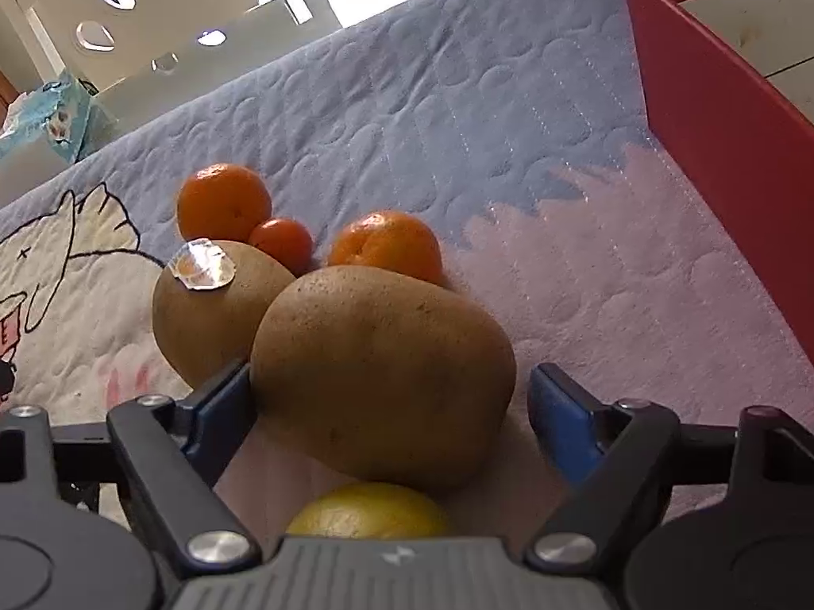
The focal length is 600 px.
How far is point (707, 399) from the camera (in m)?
0.13
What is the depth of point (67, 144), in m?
0.45
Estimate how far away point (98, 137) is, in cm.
47.2
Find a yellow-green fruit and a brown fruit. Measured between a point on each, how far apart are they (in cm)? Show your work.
Yellow-green fruit: pixel (359, 509), depth ≈ 11.5 cm
Brown fruit: pixel (381, 372), depth ≈ 12.9 cm
Difference in the image plane ≈ 2.7 cm
Depth difference = 12.9 − 11.5 = 1.4 cm
Total distance = √(difference in the image plane² + depth difference²) = √(2.7² + 1.4²) = 3.0 cm
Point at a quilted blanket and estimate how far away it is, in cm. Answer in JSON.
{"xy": [487, 107], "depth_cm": 24.5}
